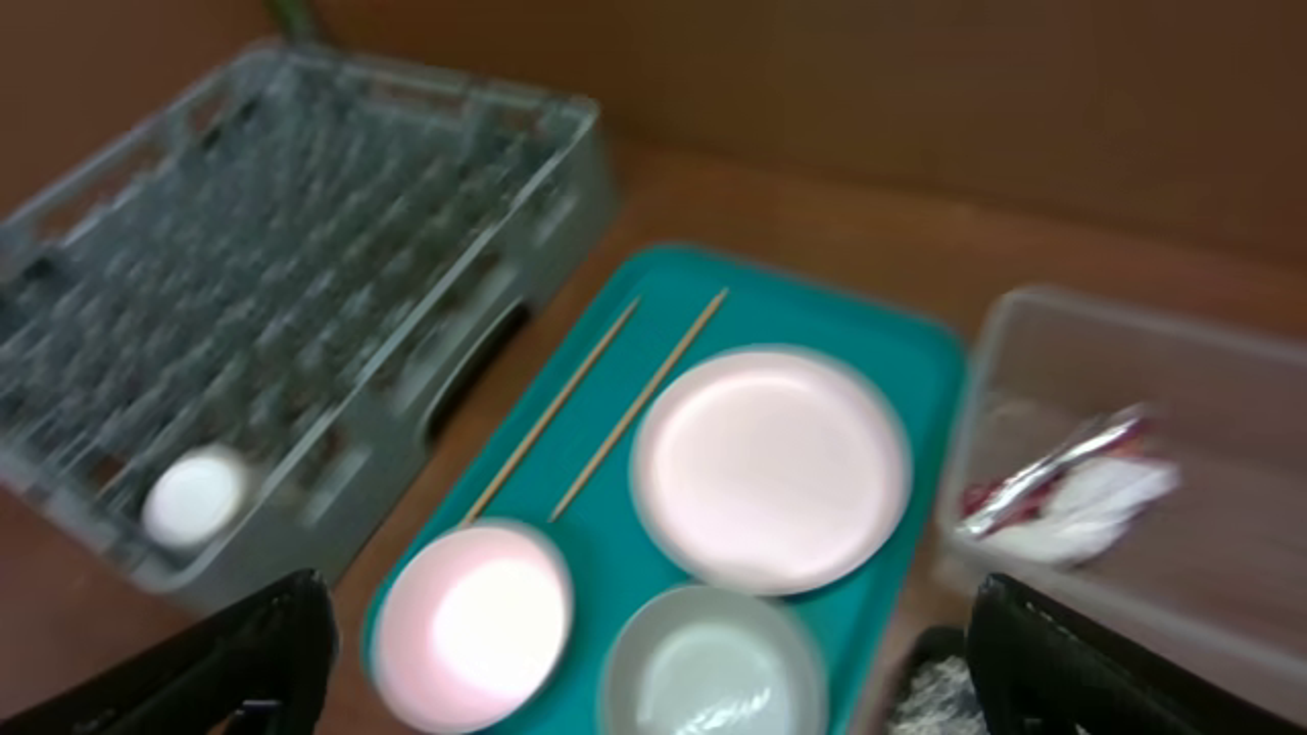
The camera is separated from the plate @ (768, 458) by 48 cm.
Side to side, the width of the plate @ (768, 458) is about 19 cm.
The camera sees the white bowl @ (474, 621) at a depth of 42 cm.
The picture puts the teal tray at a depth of 56 cm.
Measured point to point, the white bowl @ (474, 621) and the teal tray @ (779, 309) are 34 cm apart.
